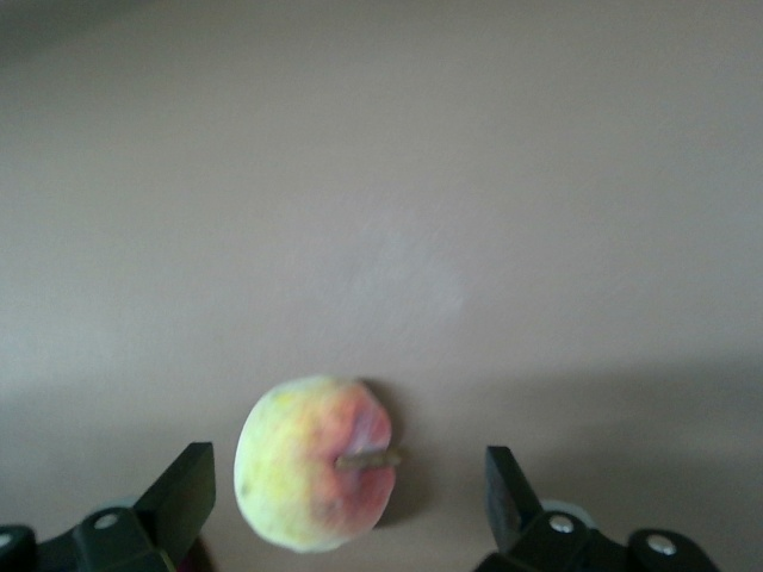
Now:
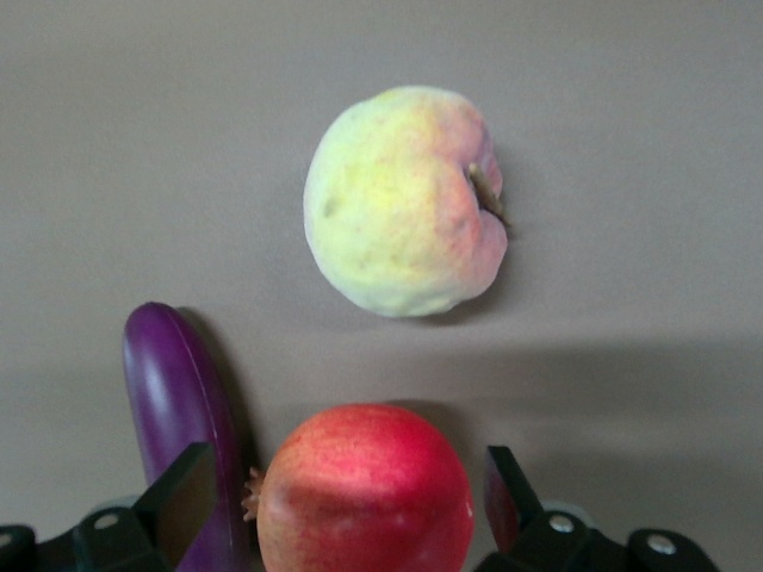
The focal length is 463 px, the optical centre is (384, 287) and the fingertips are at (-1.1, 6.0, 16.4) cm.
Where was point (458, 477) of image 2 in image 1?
out of view
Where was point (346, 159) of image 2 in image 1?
[253, 455]
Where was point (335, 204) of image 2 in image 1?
[247, 487]
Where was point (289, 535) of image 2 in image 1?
out of view
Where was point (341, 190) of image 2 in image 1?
[250, 478]
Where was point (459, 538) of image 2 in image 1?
out of view
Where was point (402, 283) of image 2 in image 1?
[298, 543]
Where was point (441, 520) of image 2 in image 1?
out of view
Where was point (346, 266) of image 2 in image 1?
[261, 528]
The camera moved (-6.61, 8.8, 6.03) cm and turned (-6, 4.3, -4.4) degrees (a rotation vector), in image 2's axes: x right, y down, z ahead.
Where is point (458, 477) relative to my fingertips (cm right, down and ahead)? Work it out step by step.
Match in image 1: out of view, so can't triangulate
Estimated depth ≈ 16.4 cm
Right of the camera = (x - centre x) · depth / focal length = (458 - 384) · 16.4 / 463 = 2.6 cm
Down from the camera = (y - centre y) · depth / focal length = (477 - 287) · 16.4 / 463 = 6.7 cm
From the fingertips = (right, down, depth) - fingertips = (2.6, 6.7, 16.4) - (-1.1, 6.0, 16.4) = (3.7, 0.7, 0.0) cm
Between the fingers? maybe
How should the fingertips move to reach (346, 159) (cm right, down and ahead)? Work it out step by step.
Match in image 1: (253, 455)
Lens distortion: small
With the camera's turn undone = (253, 455) rotated by (6, -4.3, 4.4) degrees = (209, 394)
Shift in y = 394 - 159 = 235 px
Pixels from centre = 394 - 287 = 107 px
Depth = (focal length · move down - pixels from centre · move ahead) / shift = (463 · 8.8 - 107 · 6.03) / 235 = (4074.4 - 645.21) / 235 = 3429.19 / 235 = 14.6 cm
Right of the camera = (x - centre x) · depth / focal length = (346 - 384) · 14.6 / 463 = -1.2 cm
Down from the camera = (y - centre y) · depth / focal length = (159 - 287) · 14.6 / 463 = -4.0 cm
From the fingertips = (right, down, depth) - fingertips = (-1.2, -4.0, 14.6) - (-1.1, 6.0, 16.4) = (-0.1, -10.0, -1.8) cm
Between the fingers? no
